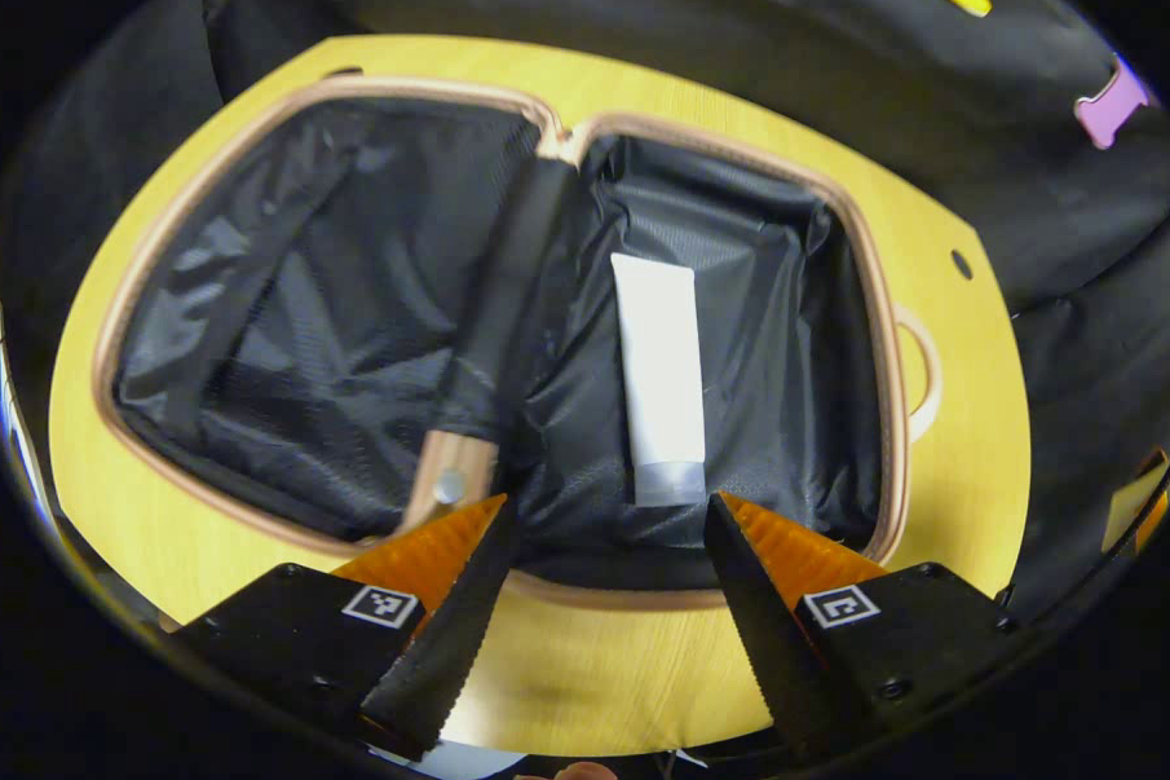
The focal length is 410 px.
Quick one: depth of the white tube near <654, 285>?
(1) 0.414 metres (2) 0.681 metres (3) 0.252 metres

(3)

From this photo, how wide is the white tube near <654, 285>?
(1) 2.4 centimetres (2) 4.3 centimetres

(2)

